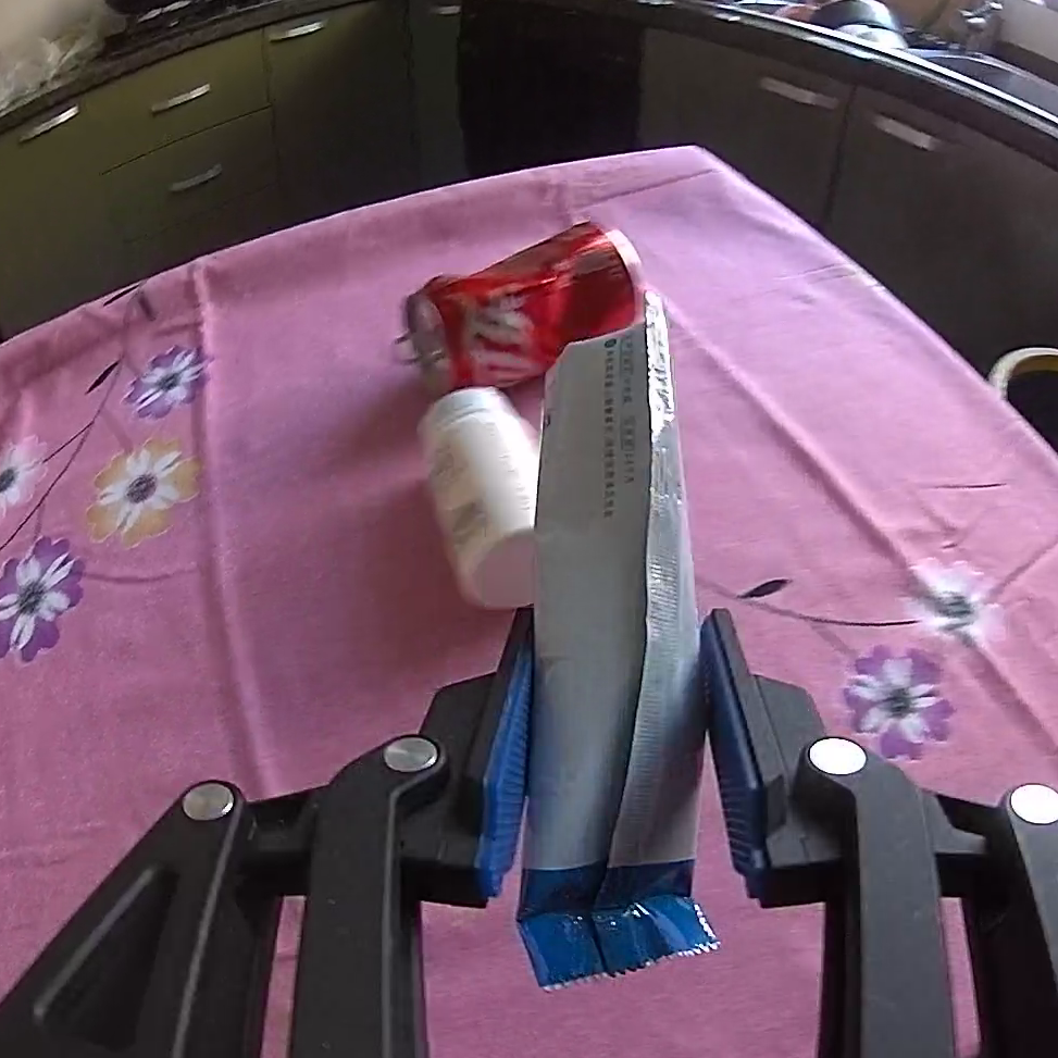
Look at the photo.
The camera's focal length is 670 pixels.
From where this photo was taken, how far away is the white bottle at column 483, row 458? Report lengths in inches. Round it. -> 9 in.
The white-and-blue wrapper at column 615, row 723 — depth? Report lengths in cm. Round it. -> 10 cm.
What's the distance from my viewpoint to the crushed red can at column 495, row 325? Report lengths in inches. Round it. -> 11 in.
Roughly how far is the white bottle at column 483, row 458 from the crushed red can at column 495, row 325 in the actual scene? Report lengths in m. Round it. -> 0.08 m.
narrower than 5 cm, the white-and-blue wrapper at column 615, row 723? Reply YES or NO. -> YES.
